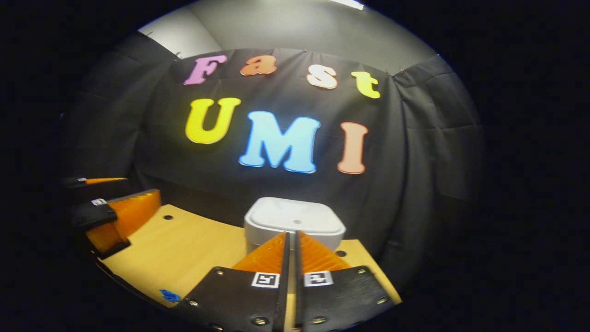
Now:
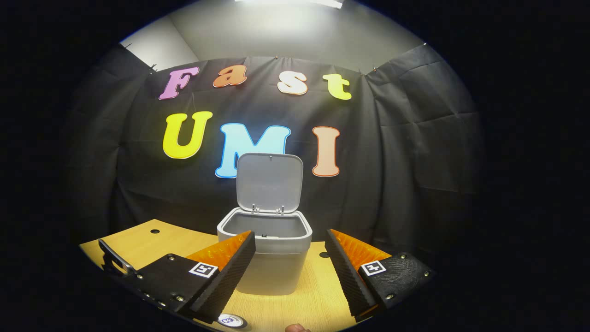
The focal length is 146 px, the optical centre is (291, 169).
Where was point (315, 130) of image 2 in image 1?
[343, 125]
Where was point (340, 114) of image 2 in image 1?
[368, 111]
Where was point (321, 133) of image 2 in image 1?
[349, 128]
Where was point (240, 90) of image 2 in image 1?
[269, 79]
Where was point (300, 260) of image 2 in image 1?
hidden
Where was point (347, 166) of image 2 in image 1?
[372, 165]
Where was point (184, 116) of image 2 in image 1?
[210, 101]
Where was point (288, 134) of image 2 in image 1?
[317, 127]
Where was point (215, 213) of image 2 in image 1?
[235, 202]
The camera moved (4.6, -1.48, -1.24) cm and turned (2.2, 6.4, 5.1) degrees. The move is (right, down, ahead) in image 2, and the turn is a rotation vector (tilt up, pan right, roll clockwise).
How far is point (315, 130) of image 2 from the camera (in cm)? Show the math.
In image 1: (343, 125)
Lens distortion: too large to triangulate
Depth by eye ≈ 74.8 cm
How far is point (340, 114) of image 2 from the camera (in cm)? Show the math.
In image 1: (368, 111)
Lens distortion: too large to triangulate
Depth by eye ≈ 79.8 cm
